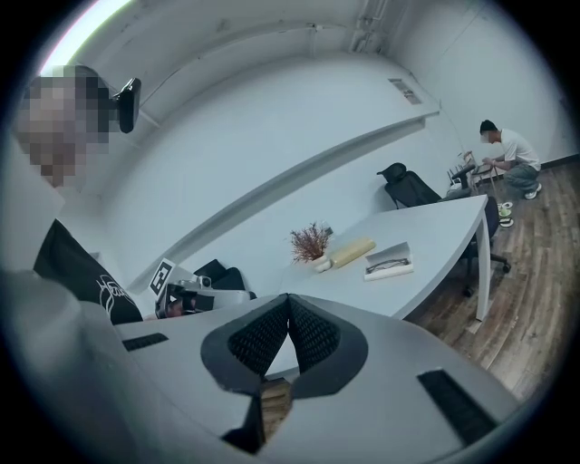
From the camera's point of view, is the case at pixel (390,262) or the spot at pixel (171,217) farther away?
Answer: spot at pixel (171,217)
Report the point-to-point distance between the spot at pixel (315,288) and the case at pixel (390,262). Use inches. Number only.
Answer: 13.1
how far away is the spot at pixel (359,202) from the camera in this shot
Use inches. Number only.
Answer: 49.4
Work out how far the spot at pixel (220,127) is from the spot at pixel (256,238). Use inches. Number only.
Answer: 46.5
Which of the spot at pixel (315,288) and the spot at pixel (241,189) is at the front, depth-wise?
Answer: spot at pixel (315,288)
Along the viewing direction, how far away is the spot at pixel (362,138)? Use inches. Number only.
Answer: 47.0
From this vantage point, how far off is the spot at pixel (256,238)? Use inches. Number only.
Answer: 48.9
